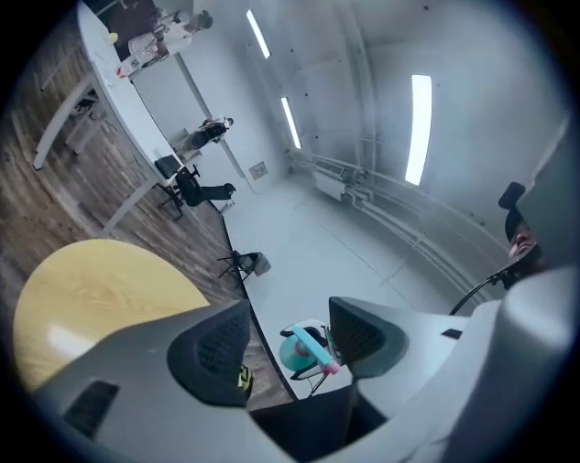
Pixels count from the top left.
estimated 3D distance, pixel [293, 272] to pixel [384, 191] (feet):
8
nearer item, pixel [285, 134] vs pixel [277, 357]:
pixel [277, 357]
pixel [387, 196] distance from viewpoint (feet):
8
